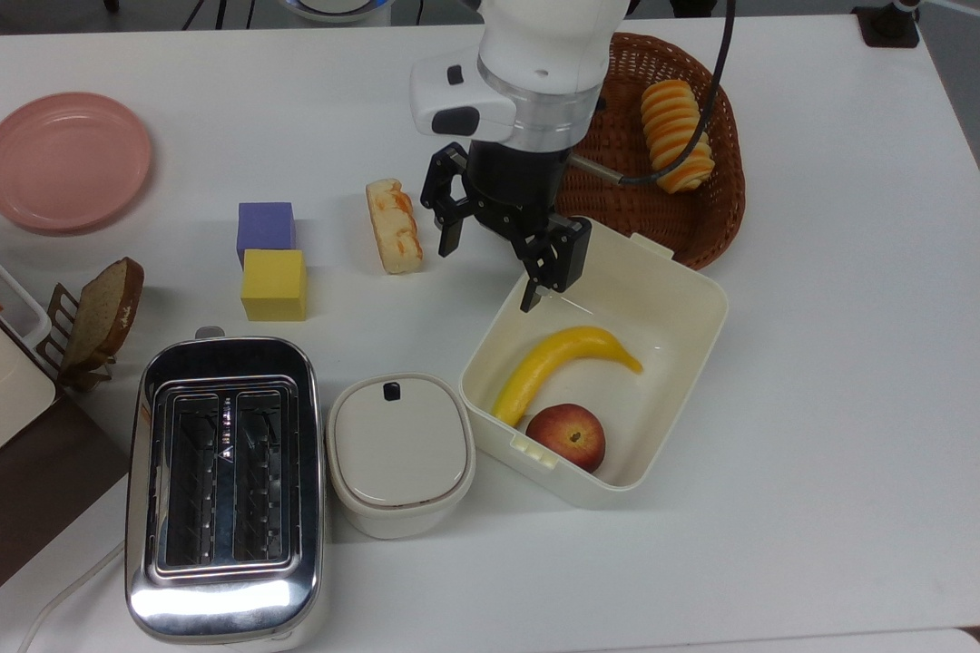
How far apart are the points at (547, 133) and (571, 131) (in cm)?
1.9
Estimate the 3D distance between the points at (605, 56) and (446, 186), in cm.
20.3
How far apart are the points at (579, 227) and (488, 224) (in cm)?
8.0
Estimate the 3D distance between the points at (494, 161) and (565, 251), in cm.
9.2
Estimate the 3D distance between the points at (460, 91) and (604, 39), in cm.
9.7
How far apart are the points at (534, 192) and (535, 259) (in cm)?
7.0
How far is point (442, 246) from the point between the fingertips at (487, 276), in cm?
4.8
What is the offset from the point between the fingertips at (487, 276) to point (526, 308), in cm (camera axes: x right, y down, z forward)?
3.0, 2.9, -2.7
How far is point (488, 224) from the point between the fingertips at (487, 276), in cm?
6.6
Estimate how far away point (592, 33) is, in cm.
49.3
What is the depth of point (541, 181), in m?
0.59
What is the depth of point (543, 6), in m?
0.48
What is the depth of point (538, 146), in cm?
55.3
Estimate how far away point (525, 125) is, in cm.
54.1
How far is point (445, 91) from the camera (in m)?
0.54
